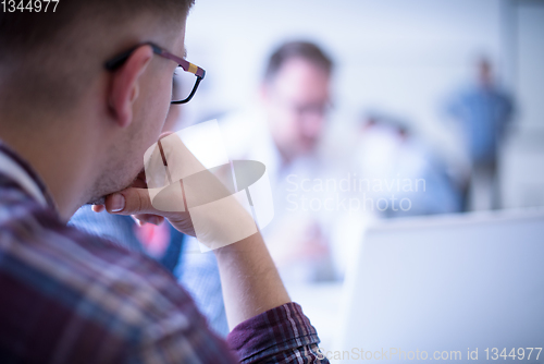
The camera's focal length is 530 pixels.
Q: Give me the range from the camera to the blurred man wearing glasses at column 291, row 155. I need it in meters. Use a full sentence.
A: The estimated depth of the blurred man wearing glasses at column 291, row 155 from the camera is 1.43 metres.
